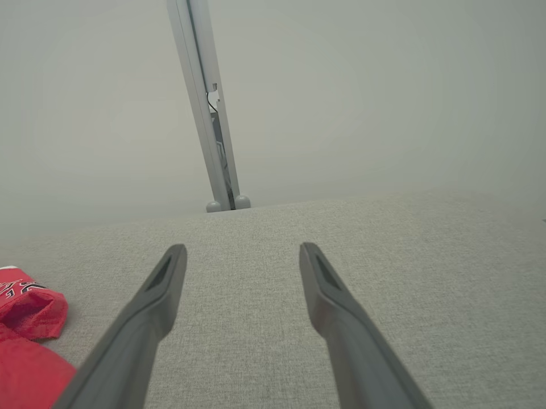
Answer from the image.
Prompt: Would you say point (514, 19) sits under 100 cm away from the camera? Return a boolean.
Response: true

Prompt: distance camera point (117, 75)
I need it in centimetres.
Response: 55.4 cm

Prompt: Length of the straight line joining point (93, 63) and point (514, 19)? I need it in centimetres.
Response: 80.6 cm

Prompt: Based on this photo, what's the distance between point (141, 218) and point (72, 190)? I need it in centimetres.
Response: 18.3 cm

Prompt: Tell me if point (141, 218) is farther away than point (380, 354). Return a boolean.
Response: true

